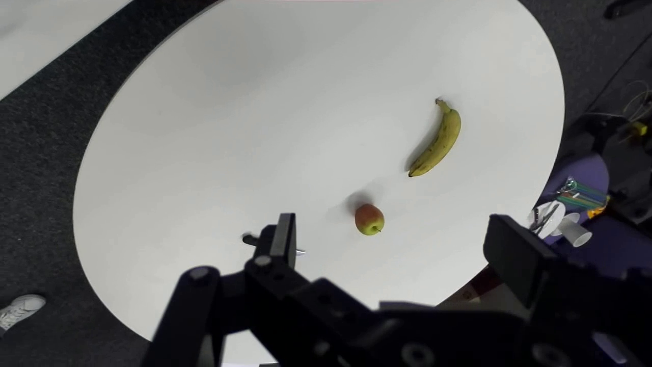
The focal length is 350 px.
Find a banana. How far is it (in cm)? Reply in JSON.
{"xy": [431, 157], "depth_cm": 76.7}
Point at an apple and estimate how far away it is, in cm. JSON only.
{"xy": [370, 218], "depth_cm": 79.2}
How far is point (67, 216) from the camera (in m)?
1.429
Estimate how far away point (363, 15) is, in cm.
57.3
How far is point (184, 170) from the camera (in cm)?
64.4
